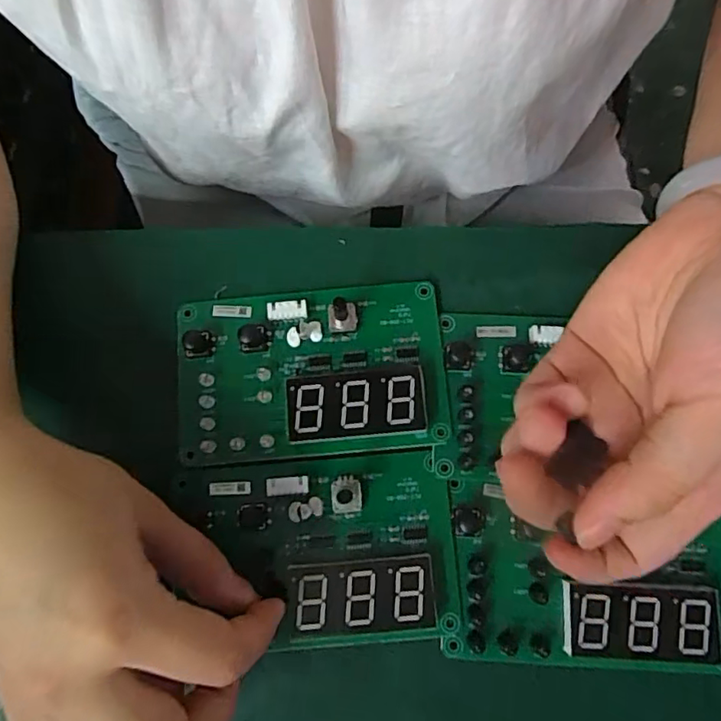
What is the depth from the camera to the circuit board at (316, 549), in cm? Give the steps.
Opposite edges: (178, 505), (450, 505)
Real size across the line of sight ≈ 11.6 cm
Size in pixels = 450 − 178 = 272 px
Focal length ≈ 560 px
Distance from the camera = focal length × real size / size in pixels = 560 × 11.6 / 272 = 23.9 cm
